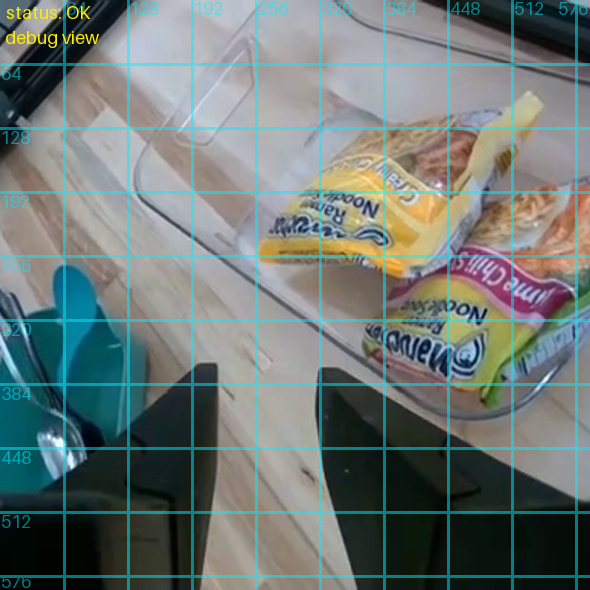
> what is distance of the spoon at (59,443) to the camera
Around 15.3 inches
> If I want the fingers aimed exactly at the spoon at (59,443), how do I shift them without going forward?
5.1 inches to the left, 7.2 inches down
